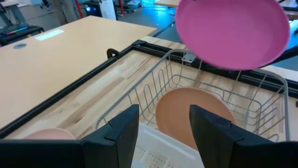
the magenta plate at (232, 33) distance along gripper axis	20 centimetres
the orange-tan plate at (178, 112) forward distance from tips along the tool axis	22 centimetres
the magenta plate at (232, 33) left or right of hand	Right
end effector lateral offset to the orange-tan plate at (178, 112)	6 centimetres to the right
